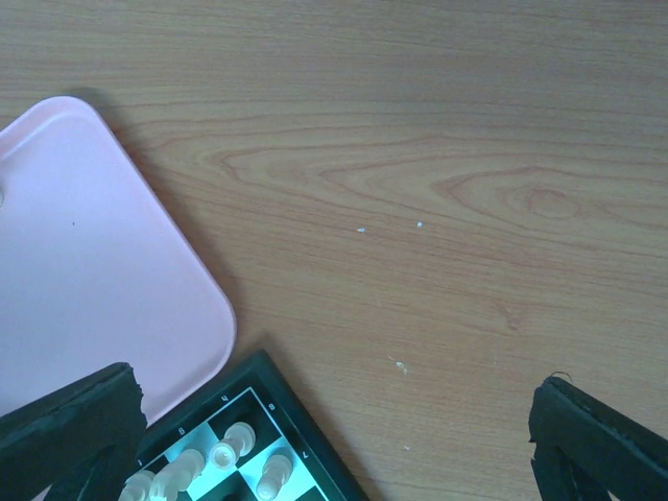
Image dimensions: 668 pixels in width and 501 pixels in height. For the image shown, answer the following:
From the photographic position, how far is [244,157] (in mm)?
268

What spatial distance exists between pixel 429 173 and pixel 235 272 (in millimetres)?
136

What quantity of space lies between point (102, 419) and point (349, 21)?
27.2 centimetres

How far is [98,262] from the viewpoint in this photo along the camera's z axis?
26.8 centimetres

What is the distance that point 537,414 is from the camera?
0.091m

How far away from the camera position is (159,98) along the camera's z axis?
28.0 cm

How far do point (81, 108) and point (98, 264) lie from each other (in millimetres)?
107

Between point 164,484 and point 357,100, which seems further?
point 357,100

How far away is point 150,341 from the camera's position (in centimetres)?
25.7

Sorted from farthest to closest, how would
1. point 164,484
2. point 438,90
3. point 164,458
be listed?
point 438,90 > point 164,458 > point 164,484

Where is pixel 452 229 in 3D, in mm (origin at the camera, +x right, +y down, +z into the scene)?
(71, -12, 247)

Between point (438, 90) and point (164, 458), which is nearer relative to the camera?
point (164, 458)

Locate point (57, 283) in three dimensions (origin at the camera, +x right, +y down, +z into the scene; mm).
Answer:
(-184, 22, 269)

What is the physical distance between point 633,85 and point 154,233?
31.0cm

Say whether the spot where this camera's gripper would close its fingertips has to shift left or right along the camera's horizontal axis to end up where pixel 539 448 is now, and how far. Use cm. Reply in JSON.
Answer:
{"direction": "right", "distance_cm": 4.4}

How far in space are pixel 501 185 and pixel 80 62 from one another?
11.91 inches

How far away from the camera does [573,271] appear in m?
0.236

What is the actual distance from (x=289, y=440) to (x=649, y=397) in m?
0.201

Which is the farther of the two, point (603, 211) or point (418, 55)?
point (418, 55)

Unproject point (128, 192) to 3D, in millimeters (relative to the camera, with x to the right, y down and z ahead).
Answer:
(-137, -38, 271)

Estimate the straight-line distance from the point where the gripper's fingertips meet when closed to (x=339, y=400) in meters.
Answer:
0.157

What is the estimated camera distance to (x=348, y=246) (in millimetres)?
253

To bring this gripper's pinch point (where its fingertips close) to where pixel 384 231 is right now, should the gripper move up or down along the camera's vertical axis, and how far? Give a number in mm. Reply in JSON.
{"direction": "up", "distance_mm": 45}

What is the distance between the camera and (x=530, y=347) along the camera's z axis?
0.234 metres

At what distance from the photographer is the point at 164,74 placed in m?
0.282

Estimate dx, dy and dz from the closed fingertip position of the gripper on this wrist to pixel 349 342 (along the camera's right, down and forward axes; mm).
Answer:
(8, 22, 151)

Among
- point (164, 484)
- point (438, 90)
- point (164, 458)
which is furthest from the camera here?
point (438, 90)
